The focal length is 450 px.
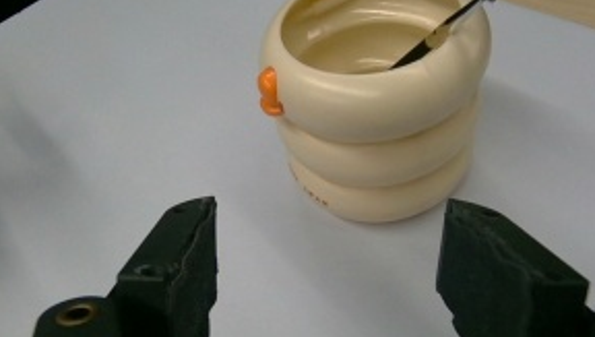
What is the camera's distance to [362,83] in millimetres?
179

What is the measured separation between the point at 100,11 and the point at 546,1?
40.0cm

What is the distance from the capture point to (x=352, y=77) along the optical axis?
0.596 feet

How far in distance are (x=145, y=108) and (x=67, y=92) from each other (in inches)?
3.53

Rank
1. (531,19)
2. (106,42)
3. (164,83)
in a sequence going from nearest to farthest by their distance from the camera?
(531,19)
(164,83)
(106,42)

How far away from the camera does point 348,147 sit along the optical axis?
0.197 meters

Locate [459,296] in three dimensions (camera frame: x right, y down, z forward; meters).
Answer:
(0.033, 0.026, 0.090)

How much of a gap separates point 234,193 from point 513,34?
0.214 meters

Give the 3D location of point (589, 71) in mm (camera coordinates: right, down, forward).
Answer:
(175, -58, 277)

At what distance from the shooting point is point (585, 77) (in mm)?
275

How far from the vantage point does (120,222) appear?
0.918 ft

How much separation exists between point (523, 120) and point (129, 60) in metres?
0.306

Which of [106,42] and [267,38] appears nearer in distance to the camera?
[267,38]

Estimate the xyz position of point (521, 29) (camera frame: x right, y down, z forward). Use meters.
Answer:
(0.150, -0.092, 0.311)

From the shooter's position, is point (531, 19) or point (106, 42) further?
point (106, 42)

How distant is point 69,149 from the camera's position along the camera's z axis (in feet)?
1.091

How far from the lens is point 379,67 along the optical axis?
260mm

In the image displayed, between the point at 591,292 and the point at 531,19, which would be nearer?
the point at 591,292

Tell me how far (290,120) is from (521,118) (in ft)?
0.478

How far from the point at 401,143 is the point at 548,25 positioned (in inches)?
7.37

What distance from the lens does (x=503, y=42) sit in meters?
0.307

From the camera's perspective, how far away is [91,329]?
62 mm

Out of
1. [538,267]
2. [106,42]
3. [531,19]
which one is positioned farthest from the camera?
[106,42]
